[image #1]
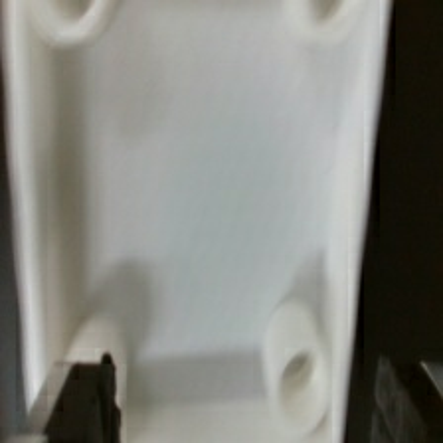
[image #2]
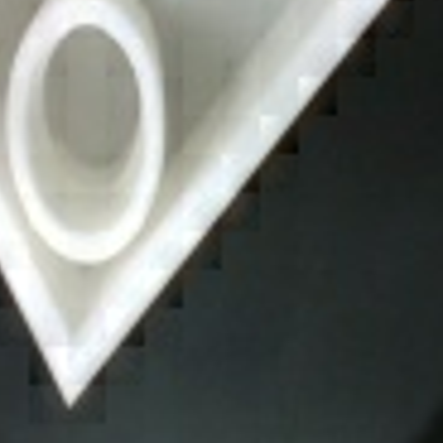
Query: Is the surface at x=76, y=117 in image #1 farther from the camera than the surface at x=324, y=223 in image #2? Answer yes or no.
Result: No.
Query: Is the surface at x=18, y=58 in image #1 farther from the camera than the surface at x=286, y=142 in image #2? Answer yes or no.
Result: No.
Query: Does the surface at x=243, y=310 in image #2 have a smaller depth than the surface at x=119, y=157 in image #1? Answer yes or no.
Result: No.
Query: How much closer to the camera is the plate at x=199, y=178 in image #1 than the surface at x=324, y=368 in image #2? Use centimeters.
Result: 3.0 centimetres.
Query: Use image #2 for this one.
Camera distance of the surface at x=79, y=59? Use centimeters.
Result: 18.0 centimetres.
